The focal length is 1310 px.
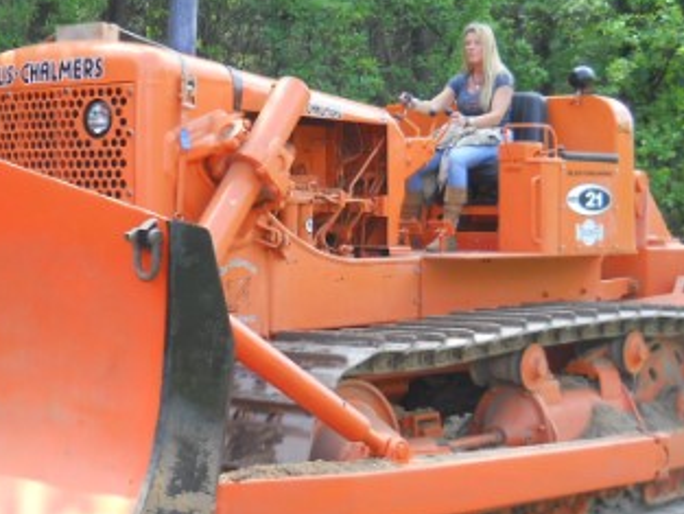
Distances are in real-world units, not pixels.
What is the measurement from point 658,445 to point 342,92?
22.8 feet

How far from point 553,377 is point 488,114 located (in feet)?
4.98

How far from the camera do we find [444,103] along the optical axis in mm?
7575

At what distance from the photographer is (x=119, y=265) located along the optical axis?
14.1 ft

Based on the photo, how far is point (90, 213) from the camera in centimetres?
435

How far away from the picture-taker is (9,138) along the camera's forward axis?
18.5 ft

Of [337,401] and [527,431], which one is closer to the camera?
[337,401]

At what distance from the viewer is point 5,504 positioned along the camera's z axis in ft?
13.9

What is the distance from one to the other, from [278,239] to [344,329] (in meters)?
0.58

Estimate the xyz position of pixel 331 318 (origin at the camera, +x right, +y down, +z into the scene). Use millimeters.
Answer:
(-51, 281, 5999)

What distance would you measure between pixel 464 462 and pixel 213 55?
8651 mm

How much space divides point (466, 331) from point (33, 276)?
2.06m

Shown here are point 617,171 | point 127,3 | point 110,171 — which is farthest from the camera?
point 127,3

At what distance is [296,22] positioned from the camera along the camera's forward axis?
12870mm

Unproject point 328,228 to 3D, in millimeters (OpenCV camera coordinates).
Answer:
(-64, -135, 6252)

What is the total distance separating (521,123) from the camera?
7.47 metres

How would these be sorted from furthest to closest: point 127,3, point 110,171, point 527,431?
1. point 127,3
2. point 527,431
3. point 110,171

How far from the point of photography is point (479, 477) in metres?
5.46

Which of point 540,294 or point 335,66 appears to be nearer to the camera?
point 540,294

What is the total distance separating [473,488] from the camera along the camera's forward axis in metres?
5.43

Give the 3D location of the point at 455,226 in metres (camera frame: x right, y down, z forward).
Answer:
(0.62, -0.17, 7.20)

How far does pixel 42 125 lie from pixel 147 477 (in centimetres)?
204

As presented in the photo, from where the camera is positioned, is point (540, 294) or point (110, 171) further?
point (540, 294)
